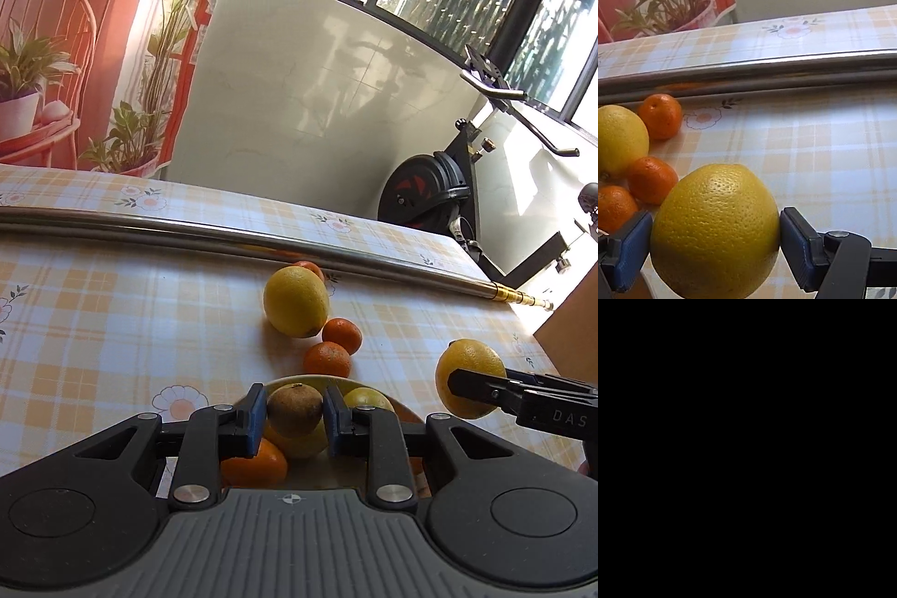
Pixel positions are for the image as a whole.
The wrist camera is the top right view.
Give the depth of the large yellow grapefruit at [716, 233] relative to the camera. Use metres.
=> approx. 0.119 metres
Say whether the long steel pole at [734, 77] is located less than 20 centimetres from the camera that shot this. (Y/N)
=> N
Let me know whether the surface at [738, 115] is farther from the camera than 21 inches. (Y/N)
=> N
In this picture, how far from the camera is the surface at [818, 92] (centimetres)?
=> approx. 32.1 centimetres
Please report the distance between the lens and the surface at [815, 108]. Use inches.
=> approx. 12.1 inches
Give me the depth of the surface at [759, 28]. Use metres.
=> approx. 0.444 metres
